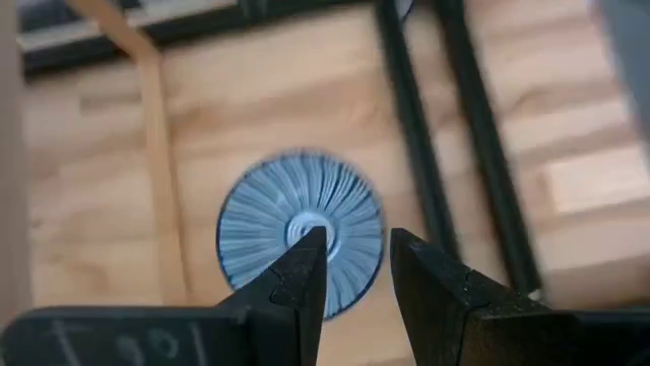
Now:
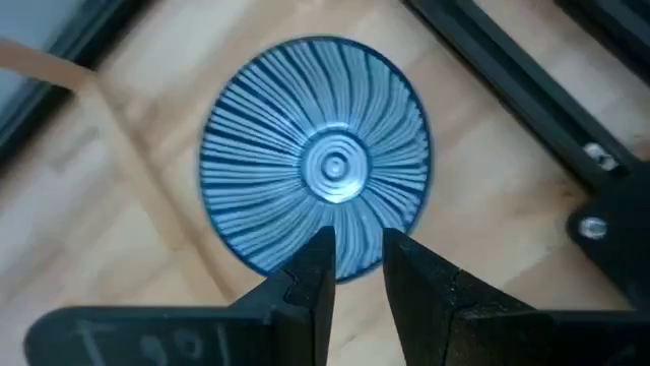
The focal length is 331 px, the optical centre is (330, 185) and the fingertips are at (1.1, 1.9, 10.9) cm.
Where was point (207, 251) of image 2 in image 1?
[185, 240]
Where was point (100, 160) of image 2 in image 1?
[131, 123]
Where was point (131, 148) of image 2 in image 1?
[164, 132]
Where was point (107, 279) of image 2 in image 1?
[86, 220]
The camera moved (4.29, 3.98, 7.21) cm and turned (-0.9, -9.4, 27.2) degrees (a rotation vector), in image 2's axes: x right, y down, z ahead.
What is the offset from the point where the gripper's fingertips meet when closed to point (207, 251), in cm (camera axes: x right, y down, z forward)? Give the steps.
In image 1: (185, 240)
Lens distortion: small
Without the rotation = (185, 240) rotated by (0.9, 9.4, -27.2) degrees = (281, 277)
Shift in x = 281 - 207 = 74 px
Pixels from centre = 281 - 330 = -49 px
Depth = (focal length × move right - pixels from centre × move ahead) / shift = (331 × 4.29 - (-49) × 7.21) / 74 = (1419.99 - (-353.29)) / 74 = 1773.28 / 74 = 24.0 cm
Right of the camera = (x - centre x) × depth / focal length = (207 - 330) × 24.0 / 331 = -8.9 cm
Down from the camera = (y - centre y) × depth / focal length = (251 - 185) × 24.0 / 331 = 4.8 cm
Offset = (right, down, depth) - fingertips = (-8.9, 4.8, 24.0) - (1.1, 1.9, 10.9) = (-10.0, 2.9, 13.1) cm
Between the fingers? no
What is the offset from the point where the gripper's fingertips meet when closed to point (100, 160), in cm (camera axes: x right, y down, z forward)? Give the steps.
In image 1: (131, 123)
Lens distortion: small
Without the rotation = (131, 123) rotated by (0.9, 9.4, -27.2) degrees = (190, 201)
Shift in x = 190 - 100 = 90 px
Pixels from centre = 190 - 330 = -140 px
Depth = (focal length × move right - pixels from centre × move ahead) / shift = (331 × 4.29 - (-140) × 7.21) / 90 = (1419.99 - (-1009.4)) / 90 = 2429.39 / 90 = 27.0 cm
Right of the camera ≈ -19.1 cm
Down from the camera ≈ -2.1 cm
Offset = (right, down, depth) - fingertips = (-19.1, -2.1, 27.0) - (1.1, 1.9, 10.9) = (-20.2, -4.0, 16.1) cm
Between the fingers? no
